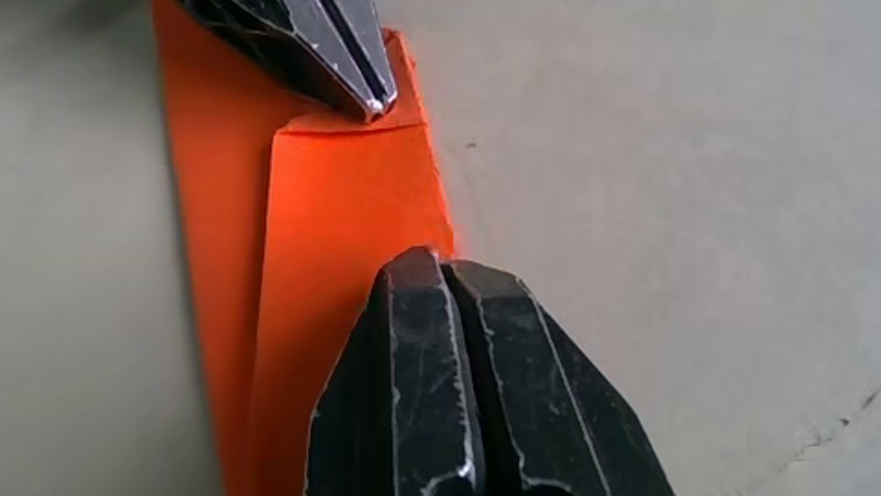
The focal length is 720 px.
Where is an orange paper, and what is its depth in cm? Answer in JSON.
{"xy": [298, 199], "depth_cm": 11.7}
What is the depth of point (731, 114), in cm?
12.8
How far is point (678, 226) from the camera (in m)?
0.116
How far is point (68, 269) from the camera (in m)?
0.120
